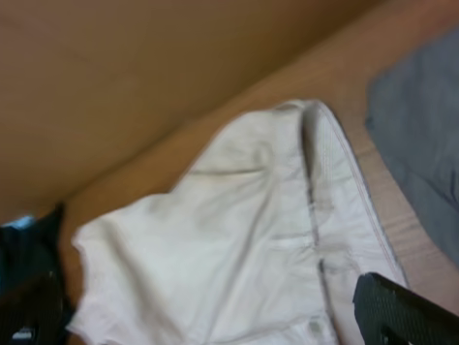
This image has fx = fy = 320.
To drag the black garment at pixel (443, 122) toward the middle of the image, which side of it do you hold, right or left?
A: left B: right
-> A: left
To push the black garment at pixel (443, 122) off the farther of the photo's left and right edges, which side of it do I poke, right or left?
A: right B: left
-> A: right
